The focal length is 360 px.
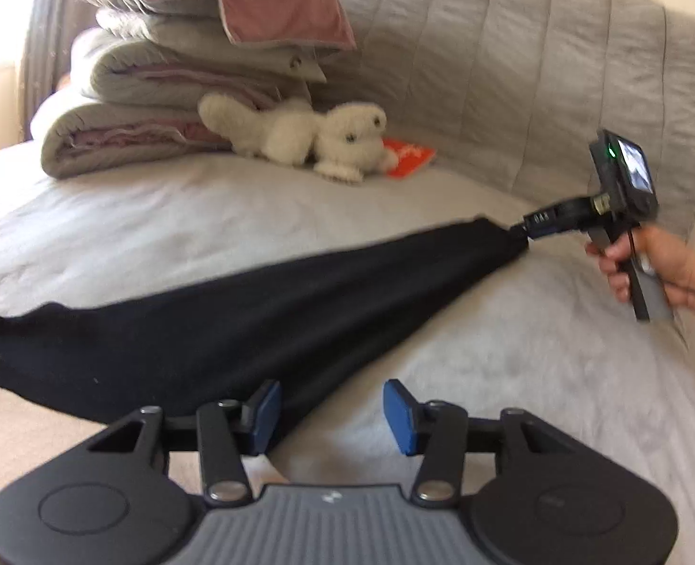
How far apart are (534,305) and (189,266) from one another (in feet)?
1.01

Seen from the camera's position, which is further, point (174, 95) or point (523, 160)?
point (523, 160)

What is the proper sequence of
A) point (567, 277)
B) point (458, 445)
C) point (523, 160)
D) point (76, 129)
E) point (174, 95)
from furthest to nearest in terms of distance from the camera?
point (523, 160)
point (174, 95)
point (76, 129)
point (567, 277)
point (458, 445)

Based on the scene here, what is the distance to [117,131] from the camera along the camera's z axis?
0.48 m

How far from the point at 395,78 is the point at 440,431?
2.712 ft

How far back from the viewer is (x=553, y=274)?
0.37m

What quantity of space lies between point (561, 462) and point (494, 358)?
0.572ft

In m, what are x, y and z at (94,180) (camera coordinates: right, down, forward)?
(-0.382, -0.162, 0.426)

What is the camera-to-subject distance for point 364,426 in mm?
165

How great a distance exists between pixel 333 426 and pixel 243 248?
0.639 ft

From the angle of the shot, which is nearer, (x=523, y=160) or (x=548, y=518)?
(x=548, y=518)

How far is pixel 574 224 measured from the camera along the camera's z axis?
1.020ft

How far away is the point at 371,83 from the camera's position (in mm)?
758

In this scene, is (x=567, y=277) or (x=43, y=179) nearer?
(x=567, y=277)

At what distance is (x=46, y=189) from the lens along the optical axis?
38.7cm

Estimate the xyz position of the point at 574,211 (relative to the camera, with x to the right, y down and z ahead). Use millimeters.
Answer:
(227, -74, 299)

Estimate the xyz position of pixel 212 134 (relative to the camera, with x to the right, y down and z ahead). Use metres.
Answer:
(-0.252, -0.285, 0.598)

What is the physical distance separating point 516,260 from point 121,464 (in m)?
0.41

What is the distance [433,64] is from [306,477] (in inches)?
31.94

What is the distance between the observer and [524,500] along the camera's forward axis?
52mm

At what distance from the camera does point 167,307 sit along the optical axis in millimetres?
218

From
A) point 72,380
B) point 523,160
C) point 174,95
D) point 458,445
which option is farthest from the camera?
point 523,160

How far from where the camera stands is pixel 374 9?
2.332ft
